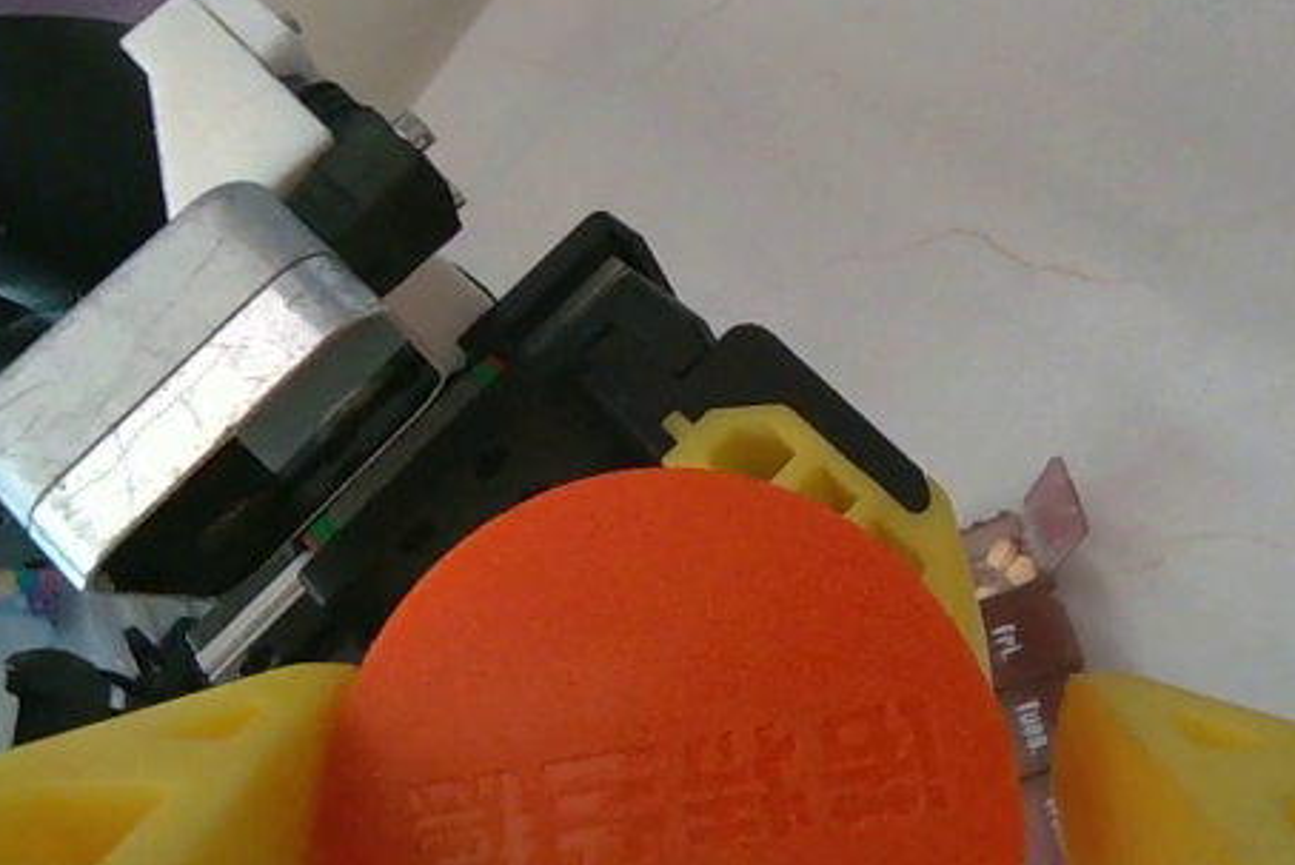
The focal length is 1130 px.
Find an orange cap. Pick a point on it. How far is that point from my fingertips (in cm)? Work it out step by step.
Where the fingertips would meet: pixel (715, 720), depth ≈ 9.4 cm
Orange cap: pixel (668, 746), depth ≈ 7.7 cm
Ahead = object depth - fingertip depth = 7.7 - 9.4 = -1.7 cm
Right of the fingertips ≈ -0.3 cm
Down from the fingertips ≈ -0.4 cm
Total distance = √(ahead² + right² + down²) = √((-1.7)² + (-0.3)² + (-0.4)²) = 1.8 cm
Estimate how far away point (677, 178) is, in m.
0.58
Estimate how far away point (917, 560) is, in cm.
15.8
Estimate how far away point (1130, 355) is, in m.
0.41
